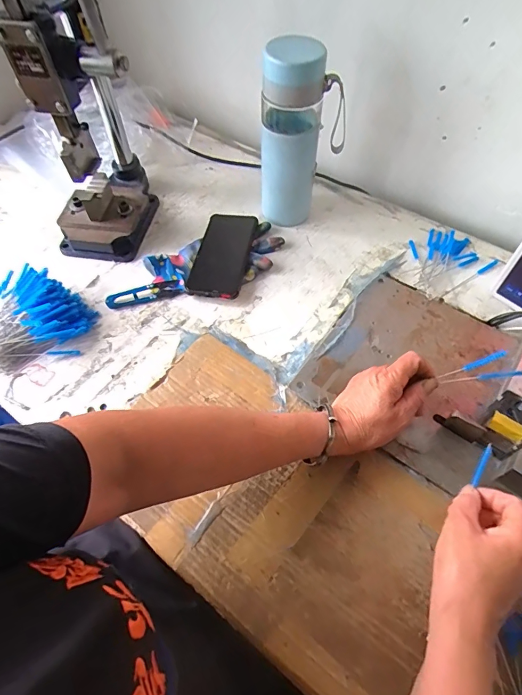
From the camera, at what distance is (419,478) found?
1.373ft

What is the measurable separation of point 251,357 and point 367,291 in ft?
0.609

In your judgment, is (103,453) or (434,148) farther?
(434,148)

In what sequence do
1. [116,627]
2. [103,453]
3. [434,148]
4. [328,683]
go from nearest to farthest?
1. [116,627]
2. [103,453]
3. [328,683]
4. [434,148]

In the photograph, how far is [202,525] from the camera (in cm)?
40.1

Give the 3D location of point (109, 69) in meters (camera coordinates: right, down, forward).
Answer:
(-0.163, -0.301, 0.438)

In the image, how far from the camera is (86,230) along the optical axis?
0.589 metres

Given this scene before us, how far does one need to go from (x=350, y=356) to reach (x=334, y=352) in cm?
2.0

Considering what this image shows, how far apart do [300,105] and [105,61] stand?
0.226m

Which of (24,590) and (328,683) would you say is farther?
(328,683)

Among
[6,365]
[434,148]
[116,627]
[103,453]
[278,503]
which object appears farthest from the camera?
[434,148]

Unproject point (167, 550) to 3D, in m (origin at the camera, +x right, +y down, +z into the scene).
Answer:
(-0.090, 0.196, 0.390)

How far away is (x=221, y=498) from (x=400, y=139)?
0.583 meters

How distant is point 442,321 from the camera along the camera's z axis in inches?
20.51

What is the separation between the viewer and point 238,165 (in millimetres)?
722

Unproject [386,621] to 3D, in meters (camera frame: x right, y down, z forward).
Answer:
(0.111, 0.242, 0.357)

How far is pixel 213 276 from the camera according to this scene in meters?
0.561

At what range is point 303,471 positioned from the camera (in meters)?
0.428

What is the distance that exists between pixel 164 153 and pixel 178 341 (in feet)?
1.323

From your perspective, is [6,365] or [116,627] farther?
[6,365]

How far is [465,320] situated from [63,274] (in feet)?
1.872

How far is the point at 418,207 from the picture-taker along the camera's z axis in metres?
0.695

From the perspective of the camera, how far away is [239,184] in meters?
0.689
